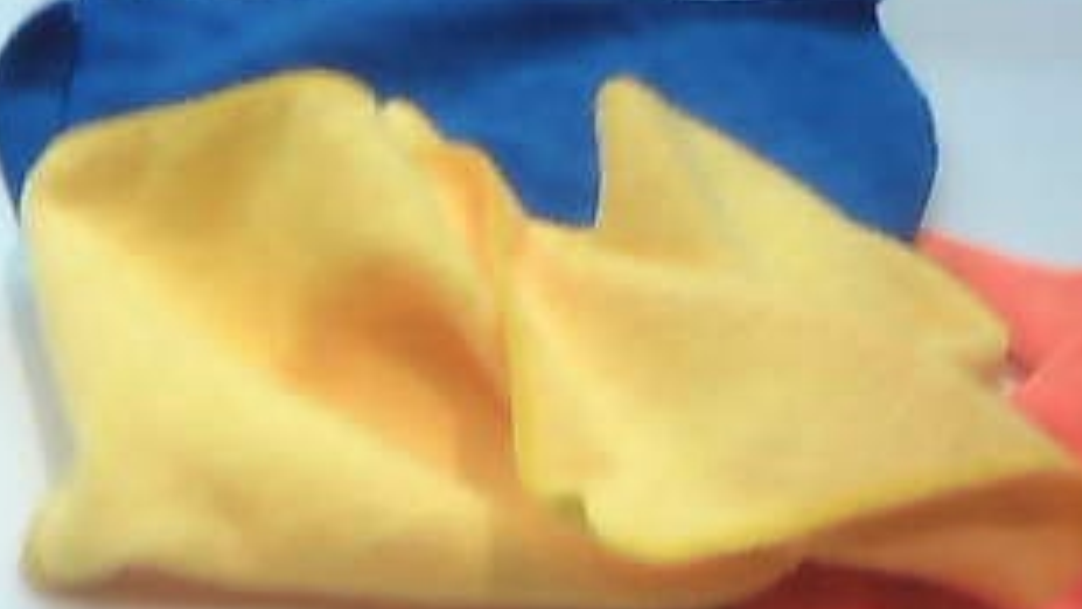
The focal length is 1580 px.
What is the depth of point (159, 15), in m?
0.475
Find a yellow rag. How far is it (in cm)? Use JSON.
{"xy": [348, 376], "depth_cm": 35.8}
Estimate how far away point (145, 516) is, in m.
0.311
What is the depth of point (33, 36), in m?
0.441
